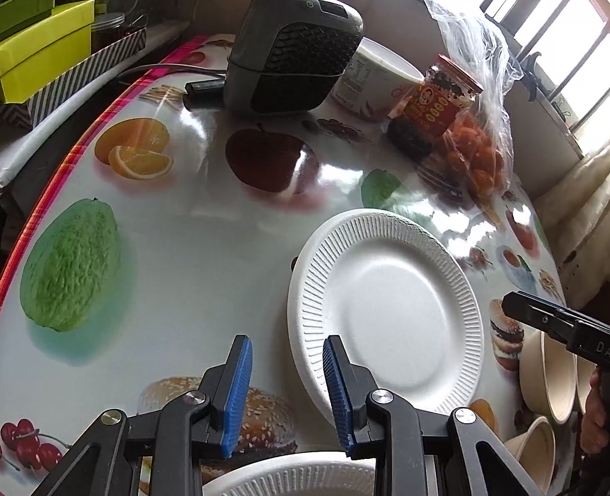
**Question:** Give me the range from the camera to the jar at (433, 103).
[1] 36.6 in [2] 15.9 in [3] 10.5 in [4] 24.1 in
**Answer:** [3]

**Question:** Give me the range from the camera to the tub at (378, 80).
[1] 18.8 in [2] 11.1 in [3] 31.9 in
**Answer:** [2]

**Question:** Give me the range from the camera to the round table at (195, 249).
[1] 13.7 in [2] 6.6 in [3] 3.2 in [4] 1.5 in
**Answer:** [2]

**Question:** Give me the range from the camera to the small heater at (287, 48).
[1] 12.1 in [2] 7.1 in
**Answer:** [2]

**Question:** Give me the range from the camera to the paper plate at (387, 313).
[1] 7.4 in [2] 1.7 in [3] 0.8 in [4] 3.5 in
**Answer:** [1]

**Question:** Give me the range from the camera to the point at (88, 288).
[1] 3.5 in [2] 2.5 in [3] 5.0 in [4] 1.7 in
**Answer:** [3]

